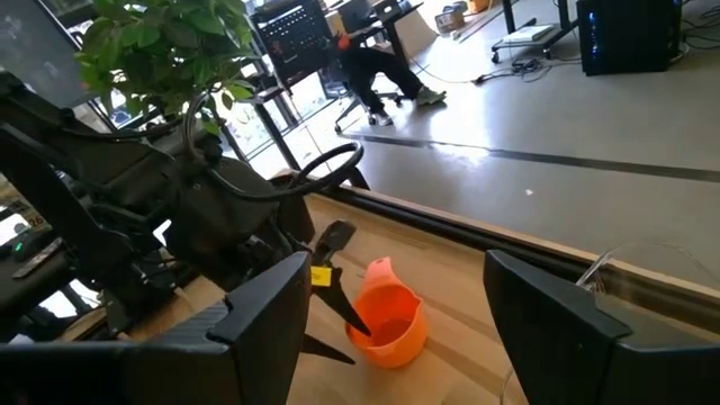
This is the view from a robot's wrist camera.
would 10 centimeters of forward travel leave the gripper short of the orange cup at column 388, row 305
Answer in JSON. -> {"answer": true}
